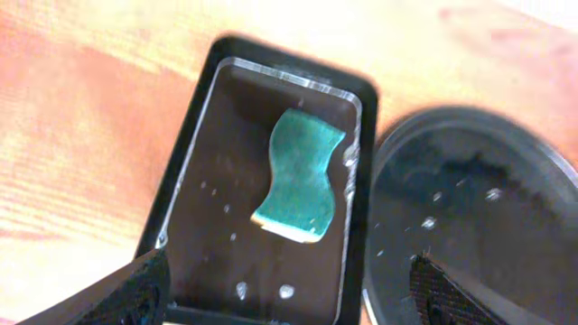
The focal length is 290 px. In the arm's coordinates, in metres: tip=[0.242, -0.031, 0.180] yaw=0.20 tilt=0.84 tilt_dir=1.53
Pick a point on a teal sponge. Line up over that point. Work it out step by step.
Teal sponge: at (293, 215)
Spot straight below the gripper: (236, 269)
Gap right in the image ≈ 0.046 m
Gap up in the image ≈ 0.047 m
Image right, in the arm's axes = (cos(yaw), sin(yaw)) = (cos(0.20), sin(0.20)) = (0.980, 0.199)
Image up, in the arm's axes = (-sin(yaw), cos(yaw)) = (-0.199, 0.980)
Move = gap right * image right + gap up * image up = 0.046 * (0.980, 0.199) + 0.047 * (-0.199, 0.980) = (0.036, 0.055) m
Goal = tip + move = (0.242, -0.031) + (0.036, 0.055) = (0.278, 0.024) m
Distance to move = sqrt(0.036^2 + 0.055^2) = 0.066 m
Already lined up (within 0.02 m)? 0.066 >= 0.02, so no
